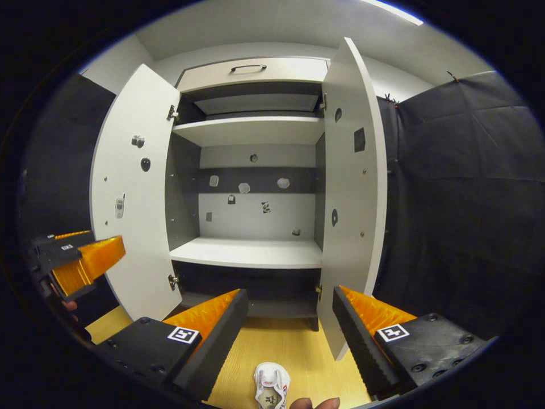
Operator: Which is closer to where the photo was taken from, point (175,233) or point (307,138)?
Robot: Point (175,233)
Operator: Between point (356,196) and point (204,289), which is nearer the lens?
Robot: Point (356,196)
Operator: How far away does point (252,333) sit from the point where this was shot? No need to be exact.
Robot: 0.47 m
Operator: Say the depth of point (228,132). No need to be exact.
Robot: 0.53 m
